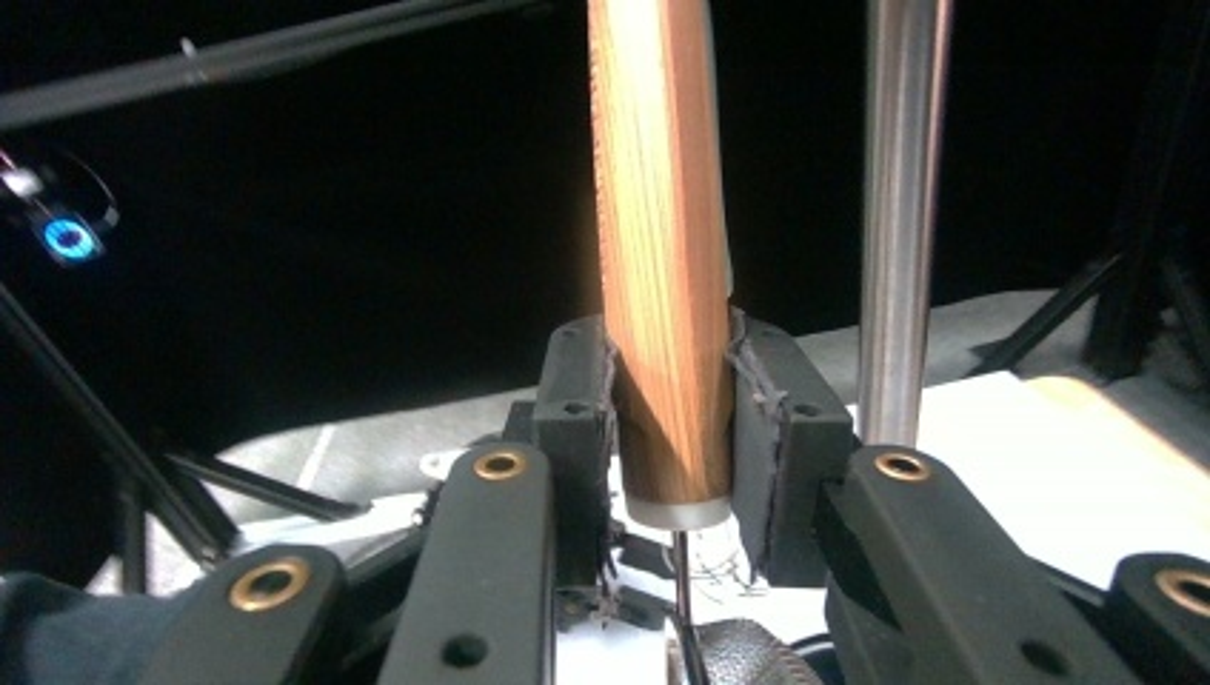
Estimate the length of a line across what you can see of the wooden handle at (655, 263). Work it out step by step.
Physical size ≈ 2.0 cm
Edges: (604, 267), (726, 259)
Apparent size = √((726 - 604)² + (267 - 259)²) = 122 px
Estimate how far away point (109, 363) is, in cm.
123.1
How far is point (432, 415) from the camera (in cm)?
168.7
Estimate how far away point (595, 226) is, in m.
1.283
